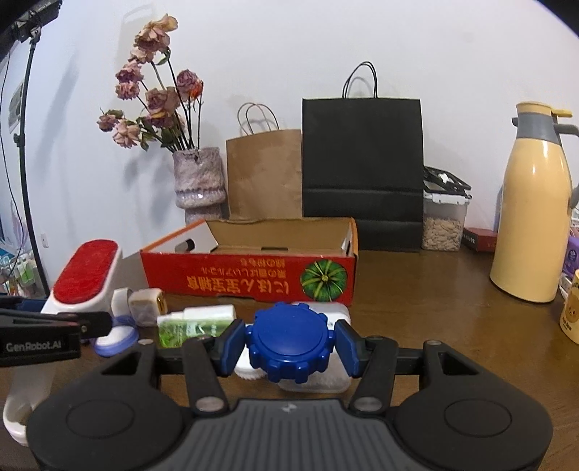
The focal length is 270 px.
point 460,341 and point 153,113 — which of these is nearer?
point 460,341

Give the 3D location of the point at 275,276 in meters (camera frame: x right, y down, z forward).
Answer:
(-0.020, 0.020, 0.349)

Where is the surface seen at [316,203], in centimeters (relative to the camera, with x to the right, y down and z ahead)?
(5.5, -12.4, 56.2)

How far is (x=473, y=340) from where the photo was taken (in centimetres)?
25.0

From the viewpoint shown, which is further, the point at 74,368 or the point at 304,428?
the point at 74,368

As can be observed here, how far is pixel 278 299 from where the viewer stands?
363 millimetres

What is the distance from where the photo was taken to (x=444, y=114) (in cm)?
51.3

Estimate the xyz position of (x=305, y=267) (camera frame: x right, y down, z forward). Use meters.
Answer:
(0.019, 0.008, 0.336)

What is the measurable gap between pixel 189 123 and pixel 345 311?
0.549 meters

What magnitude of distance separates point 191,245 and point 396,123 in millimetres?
487

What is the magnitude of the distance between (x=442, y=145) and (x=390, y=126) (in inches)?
7.42

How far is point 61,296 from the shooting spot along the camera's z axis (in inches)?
5.73

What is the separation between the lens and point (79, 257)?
194mm

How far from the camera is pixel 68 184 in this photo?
2.957ft

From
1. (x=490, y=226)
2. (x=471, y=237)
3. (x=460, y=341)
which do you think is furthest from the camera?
(x=490, y=226)

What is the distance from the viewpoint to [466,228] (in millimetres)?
561

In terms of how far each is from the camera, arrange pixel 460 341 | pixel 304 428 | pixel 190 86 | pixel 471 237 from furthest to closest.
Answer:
1. pixel 471 237
2. pixel 190 86
3. pixel 460 341
4. pixel 304 428

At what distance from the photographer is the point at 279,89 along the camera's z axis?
591 millimetres

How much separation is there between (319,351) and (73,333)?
0.439 ft

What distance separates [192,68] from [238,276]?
2.248 feet

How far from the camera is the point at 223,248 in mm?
597

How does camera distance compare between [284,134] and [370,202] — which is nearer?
[370,202]

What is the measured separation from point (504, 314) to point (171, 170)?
2.930 ft
